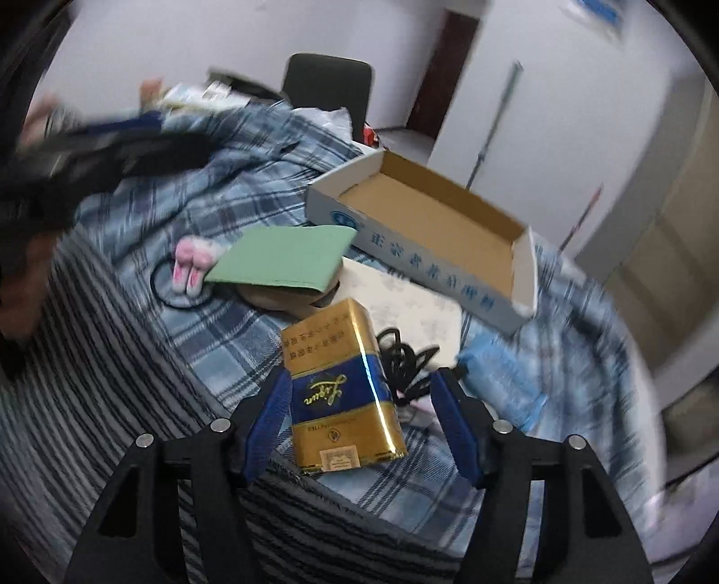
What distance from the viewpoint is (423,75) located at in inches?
113.50

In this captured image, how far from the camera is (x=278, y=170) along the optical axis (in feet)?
1.070

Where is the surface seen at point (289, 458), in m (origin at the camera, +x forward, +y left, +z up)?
(0.132, 0.038, -0.088)

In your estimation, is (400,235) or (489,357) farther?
(400,235)

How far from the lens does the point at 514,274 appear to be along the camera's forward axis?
0.303 metres

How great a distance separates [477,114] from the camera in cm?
102.0

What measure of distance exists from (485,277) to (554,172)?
3.911 feet

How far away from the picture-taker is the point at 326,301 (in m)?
0.197

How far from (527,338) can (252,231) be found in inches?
11.17

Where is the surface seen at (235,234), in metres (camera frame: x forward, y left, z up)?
(0.238, 0.116, 0.062)

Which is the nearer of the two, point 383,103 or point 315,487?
point 315,487

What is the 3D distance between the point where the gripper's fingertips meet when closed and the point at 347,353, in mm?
13

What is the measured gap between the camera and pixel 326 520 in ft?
0.311

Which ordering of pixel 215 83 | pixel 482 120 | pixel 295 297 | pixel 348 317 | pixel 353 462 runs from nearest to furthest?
pixel 353 462 → pixel 348 317 → pixel 295 297 → pixel 215 83 → pixel 482 120

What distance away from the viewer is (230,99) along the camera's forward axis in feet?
1.294

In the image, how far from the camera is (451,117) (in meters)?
1.105

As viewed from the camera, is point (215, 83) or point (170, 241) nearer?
point (170, 241)

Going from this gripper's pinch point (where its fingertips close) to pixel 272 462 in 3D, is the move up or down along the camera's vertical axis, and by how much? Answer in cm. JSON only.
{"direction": "down", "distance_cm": 4.6}

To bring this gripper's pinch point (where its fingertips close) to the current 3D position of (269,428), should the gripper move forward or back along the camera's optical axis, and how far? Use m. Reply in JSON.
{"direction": "back", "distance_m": 0.047}

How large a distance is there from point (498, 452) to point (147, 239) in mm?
295

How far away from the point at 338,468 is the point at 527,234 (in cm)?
35.4

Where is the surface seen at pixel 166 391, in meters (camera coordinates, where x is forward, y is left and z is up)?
(0.112, 0.099, -0.047)

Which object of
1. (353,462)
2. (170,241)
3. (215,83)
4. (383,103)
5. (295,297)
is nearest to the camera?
(353,462)

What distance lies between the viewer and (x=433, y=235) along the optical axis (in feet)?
1.015

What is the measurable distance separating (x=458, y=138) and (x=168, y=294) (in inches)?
56.11

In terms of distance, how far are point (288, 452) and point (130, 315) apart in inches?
4.89

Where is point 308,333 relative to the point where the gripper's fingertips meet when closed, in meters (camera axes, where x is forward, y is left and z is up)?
(0.022, 0.029, 0.018)
